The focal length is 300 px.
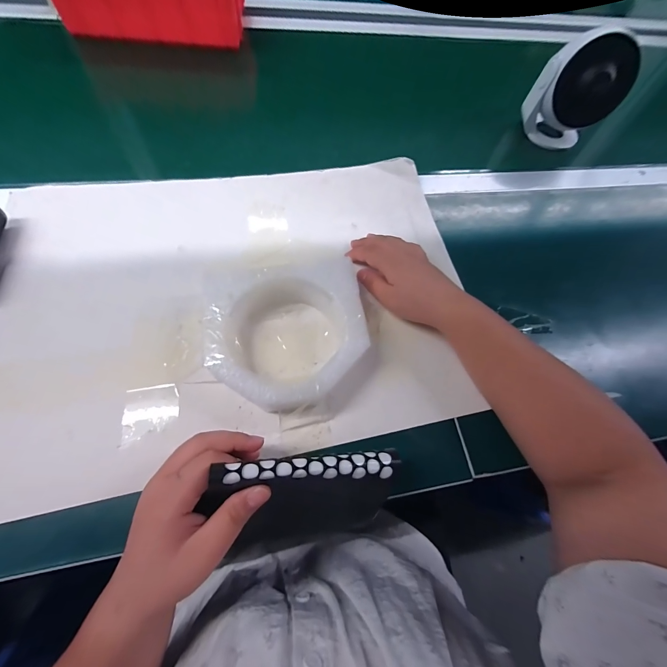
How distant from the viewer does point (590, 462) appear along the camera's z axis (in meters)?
0.233

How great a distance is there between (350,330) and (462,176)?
325mm

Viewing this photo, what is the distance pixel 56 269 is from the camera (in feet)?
1.018

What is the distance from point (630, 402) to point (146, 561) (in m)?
0.462

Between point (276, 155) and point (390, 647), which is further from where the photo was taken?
point (276, 155)

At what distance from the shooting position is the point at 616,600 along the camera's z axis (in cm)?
16.9

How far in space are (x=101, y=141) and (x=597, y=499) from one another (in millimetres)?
981

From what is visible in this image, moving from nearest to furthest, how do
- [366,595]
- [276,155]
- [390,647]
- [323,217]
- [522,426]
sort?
[390,647]
[366,595]
[522,426]
[323,217]
[276,155]

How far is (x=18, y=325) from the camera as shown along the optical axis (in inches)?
11.25

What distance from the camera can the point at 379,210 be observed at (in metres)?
0.393

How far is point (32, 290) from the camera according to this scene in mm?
299

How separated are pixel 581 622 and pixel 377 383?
7.88 inches

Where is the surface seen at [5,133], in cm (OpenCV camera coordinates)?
(-54.8, -33.5, 50.8)

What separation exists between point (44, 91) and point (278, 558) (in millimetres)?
855

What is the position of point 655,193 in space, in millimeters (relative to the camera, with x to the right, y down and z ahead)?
(487, -212, 460)

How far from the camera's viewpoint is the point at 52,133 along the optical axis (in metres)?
0.574

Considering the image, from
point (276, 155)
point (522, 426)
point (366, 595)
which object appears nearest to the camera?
point (366, 595)

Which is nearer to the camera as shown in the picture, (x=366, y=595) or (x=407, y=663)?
(x=407, y=663)

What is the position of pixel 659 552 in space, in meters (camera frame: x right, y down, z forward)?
(0.208, 0.140, 0.194)

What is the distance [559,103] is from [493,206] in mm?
190

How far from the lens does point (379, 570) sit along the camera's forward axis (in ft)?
0.949

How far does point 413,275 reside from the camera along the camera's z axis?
299mm
